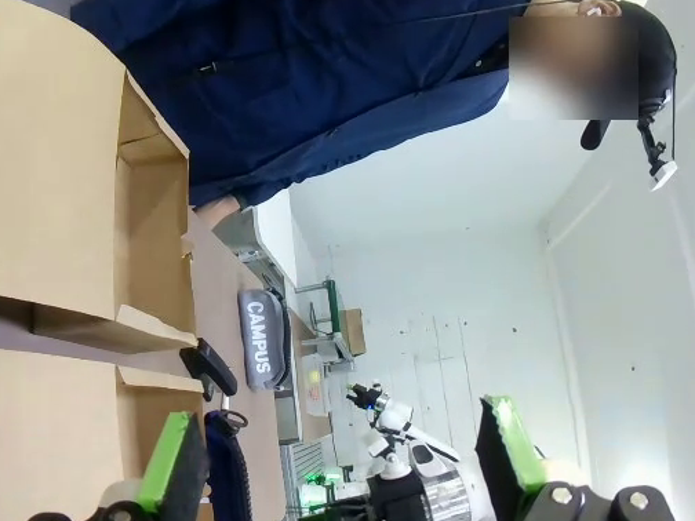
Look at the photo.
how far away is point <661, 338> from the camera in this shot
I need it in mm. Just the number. 2404
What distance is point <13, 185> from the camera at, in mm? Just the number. 276
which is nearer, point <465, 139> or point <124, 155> point <124, 155>
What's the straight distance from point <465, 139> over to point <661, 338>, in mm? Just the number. 1620
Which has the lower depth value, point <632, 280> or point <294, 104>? point <294, 104>
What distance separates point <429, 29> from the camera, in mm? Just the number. 686
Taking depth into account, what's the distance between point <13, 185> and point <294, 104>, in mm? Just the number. 534
